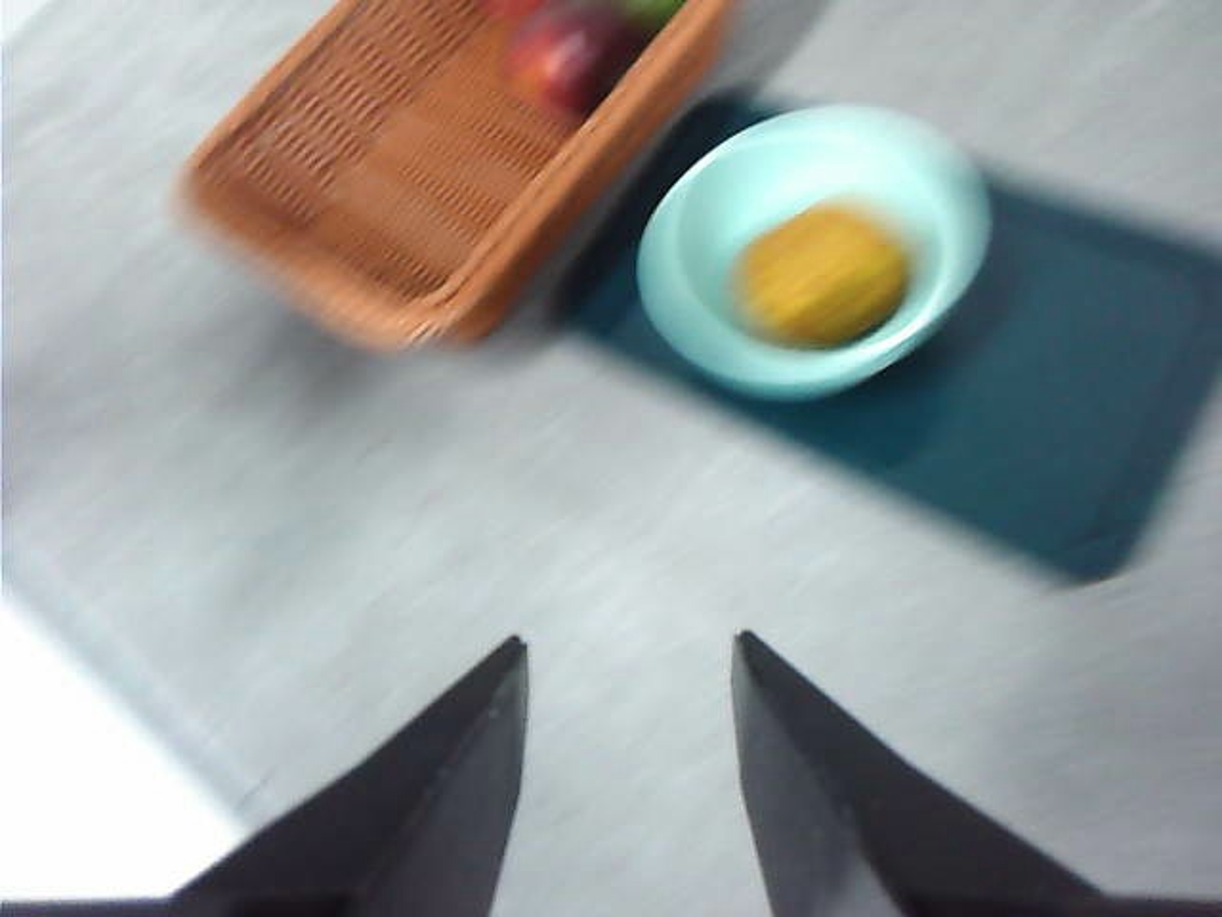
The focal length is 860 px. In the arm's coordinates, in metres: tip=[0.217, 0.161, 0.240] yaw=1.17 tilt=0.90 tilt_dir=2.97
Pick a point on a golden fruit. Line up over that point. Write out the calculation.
Golden fruit: pixel (821, 274)
Going straight down, the gripper lands at: (791, 818)
Offset right in the picture ≈ 0.035 m
Offset up in the picture ≈ 0.197 m
Picture right, in the arm's axes = (cos(yaw), sin(yaw)) = (cos(1.17), sin(1.17)) = (0.390, 0.921)
Picture up, in the arm's axes = (-sin(yaw), cos(yaw)) = (-0.921, 0.390)
Move = offset right * picture right + offset up * picture up = 0.035 * (0.390, 0.921) + 0.197 * (-0.921, 0.390) = (-0.168, 0.109) m
Goal = tip + move = (0.217, 0.161) + (-0.168, 0.109) = (0.049, 0.270) m
Distance to move = sqrt((-0.168)^2 + 0.109^2) = 0.200 m
Lined up to begin with (within 0.02 m)? 0.200 >= 0.02, so no
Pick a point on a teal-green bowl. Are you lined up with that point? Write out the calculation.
Teal-green bowl: pixel (688, 287)
Going straight down, the gripper lands at: (791, 818)
Offset right in the picture ≈ -0.021 m
Offset up in the picture ≈ 0.203 m
Picture right, in the arm's axes = (cos(yaw), sin(yaw)) = (cos(1.17), sin(1.17)) = (0.390, 0.921)
Picture up, in the arm's axes = (-sin(yaw), cos(yaw)) = (-0.921, 0.390)
Move = offset right * picture right + offset up * picture up = -0.021 * (0.390, 0.921) + 0.203 * (-0.921, 0.390) = (-0.195, 0.060) m
Goal = tip + move = (0.217, 0.161) + (-0.195, 0.060) = (0.022, 0.221) m
Distance to move = sqrt((-0.195)^2 + 0.060^2) = 0.204 m
Lined up (within 0.02 m)? 0.204 >= 0.02, so no
